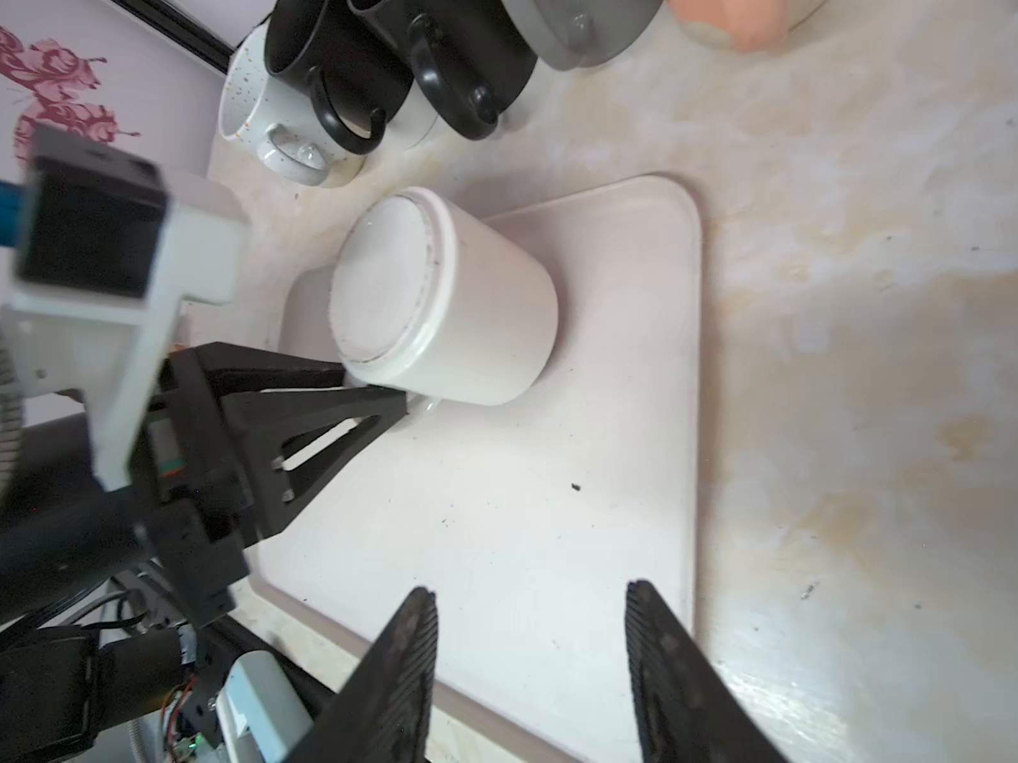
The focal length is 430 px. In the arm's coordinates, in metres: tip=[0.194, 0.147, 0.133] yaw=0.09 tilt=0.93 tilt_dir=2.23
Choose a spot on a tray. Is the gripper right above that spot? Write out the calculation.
Tray: at (527, 504)
Going straight down, the gripper lands at: (682, 548)
Error right in the image ≈ -0.083 m
Error up in the image ≈ 0.018 m
Image right, in the arm's axes = (cos(yaw), sin(yaw)) = (cos(0.09), sin(0.09)) = (0.996, 0.090)
Image up, in the arm's axes = (-sin(yaw), cos(yaw)) = (-0.090, 0.996)
Move = error right × image right + error up × image up = -0.083 × (0.996, 0.090) + 0.018 × (-0.090, 0.996) = (-0.084, 0.010) m
Goal = tip + move = (0.194, 0.147) + (-0.084, 0.010) = (0.110, 0.157) m
Distance to move = √((-0.084)² + 0.010²) = 0.085 m
Lined up (within 0.02 m)? 0.085 ≥ 0.02, so no
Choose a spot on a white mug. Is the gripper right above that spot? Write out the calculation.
White mug: at (441, 297)
Going straight down, the gripper lands at: (682, 548)
Error right in the image ≈ -0.054 m
Error up in the image ≈ 0.091 m
Image right, in the arm's axes = (cos(yaw), sin(yaw)) = (cos(0.09), sin(0.09)) = (0.996, 0.090)
Image up, in the arm's axes = (-sin(yaw), cos(yaw)) = (-0.090, 0.996)
Move = error right × image right + error up × image up = -0.054 × (0.996, 0.090) + 0.091 × (-0.090, 0.996) = (-0.062, 0.086) m
Goal = tip + move = (0.194, 0.147) + (-0.062, 0.086) = (0.132, 0.233) m
Distance to move = √((-0.062)² + 0.086²) = 0.106 m
Lined up (within 0.02 m)? 0.106 ≥ 0.02, so no
